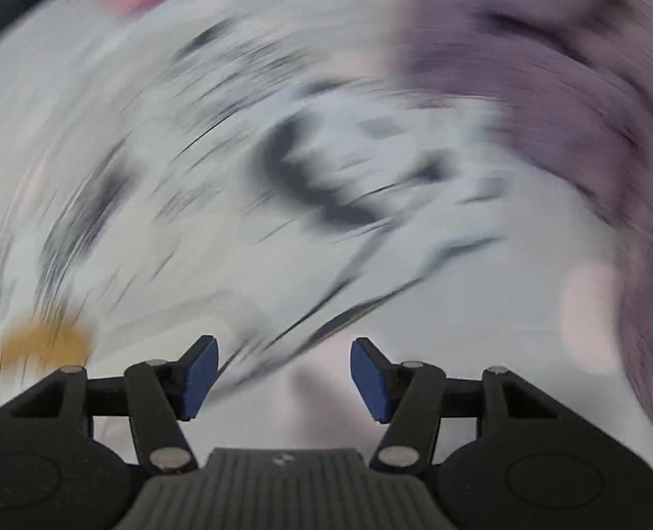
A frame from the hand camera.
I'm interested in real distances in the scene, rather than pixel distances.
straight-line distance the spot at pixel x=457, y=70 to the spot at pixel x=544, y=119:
8.4 cm
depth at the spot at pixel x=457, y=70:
28.3 cm
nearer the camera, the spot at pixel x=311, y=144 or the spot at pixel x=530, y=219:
The spot at pixel x=530, y=219
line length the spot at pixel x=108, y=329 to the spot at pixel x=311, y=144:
20.7 cm
